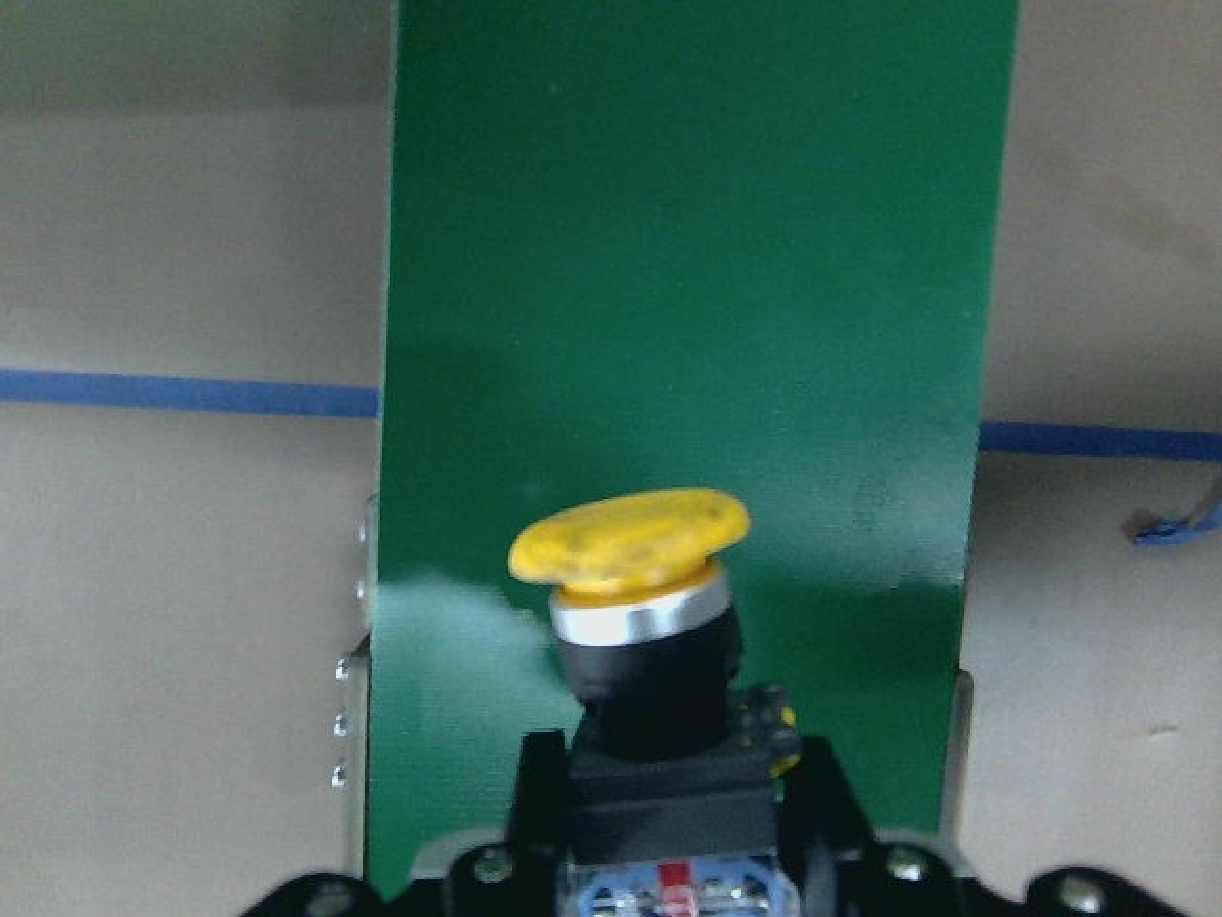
the yellow-capped button measured length (m):
0.043
